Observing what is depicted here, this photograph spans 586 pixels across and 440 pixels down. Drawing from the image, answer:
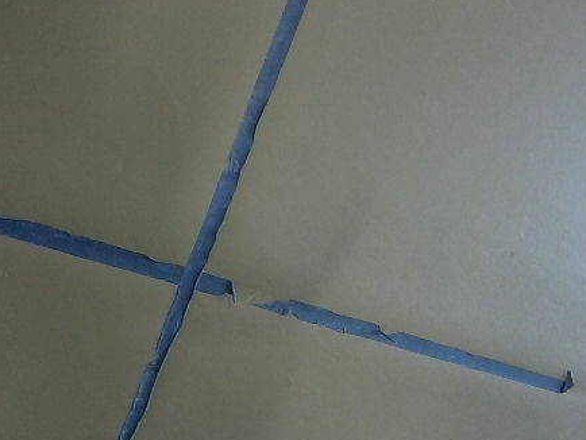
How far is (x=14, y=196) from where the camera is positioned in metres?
0.272

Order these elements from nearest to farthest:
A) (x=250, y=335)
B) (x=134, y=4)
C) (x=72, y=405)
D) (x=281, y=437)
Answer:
(x=134, y=4)
(x=72, y=405)
(x=250, y=335)
(x=281, y=437)

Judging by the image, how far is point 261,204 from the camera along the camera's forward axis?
12.77 inches

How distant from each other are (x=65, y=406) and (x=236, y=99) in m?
0.172

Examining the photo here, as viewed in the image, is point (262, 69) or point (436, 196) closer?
point (262, 69)

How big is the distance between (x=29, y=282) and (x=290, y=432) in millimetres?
173

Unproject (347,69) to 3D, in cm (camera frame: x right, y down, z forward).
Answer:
(2.8, -7.8, 32.8)

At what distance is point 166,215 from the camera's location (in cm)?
30.4

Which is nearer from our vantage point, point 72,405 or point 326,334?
point 72,405

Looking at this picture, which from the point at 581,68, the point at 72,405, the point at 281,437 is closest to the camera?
the point at 72,405

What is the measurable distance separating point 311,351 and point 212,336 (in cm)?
6.2

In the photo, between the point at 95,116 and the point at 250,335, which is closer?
the point at 95,116

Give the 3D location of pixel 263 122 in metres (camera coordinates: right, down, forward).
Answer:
(-0.015, -0.049, 0.315)

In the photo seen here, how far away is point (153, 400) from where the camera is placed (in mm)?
323

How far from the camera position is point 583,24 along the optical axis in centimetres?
39.0

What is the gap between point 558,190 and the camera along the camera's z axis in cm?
41.4

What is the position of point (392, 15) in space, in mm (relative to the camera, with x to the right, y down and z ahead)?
(52, -107, 332)

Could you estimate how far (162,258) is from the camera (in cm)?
30.8

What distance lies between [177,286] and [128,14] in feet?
0.430

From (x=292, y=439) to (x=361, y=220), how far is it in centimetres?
13.5

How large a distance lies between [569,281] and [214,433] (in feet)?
0.864

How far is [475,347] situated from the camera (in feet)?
1.359

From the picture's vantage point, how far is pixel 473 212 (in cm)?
38.7
